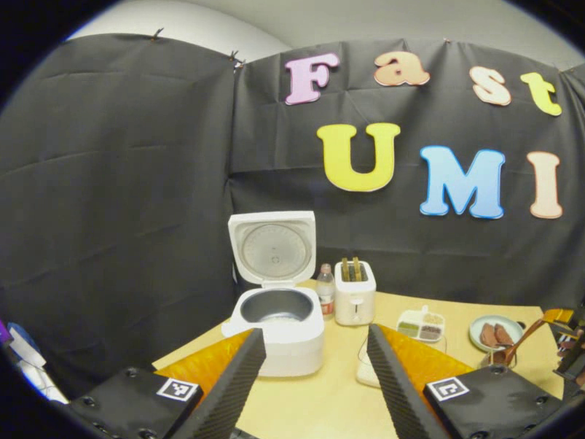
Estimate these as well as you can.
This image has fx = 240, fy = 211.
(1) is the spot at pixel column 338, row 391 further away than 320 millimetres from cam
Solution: Yes.
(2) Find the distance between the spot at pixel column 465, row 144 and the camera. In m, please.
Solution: The camera is 0.711 metres from the spot at pixel column 465, row 144.
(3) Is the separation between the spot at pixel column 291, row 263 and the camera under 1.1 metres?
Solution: Yes.
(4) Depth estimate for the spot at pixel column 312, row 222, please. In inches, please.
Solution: Depth: 26.0 inches.
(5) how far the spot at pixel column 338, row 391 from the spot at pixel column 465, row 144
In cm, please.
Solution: 108.4 centimetres
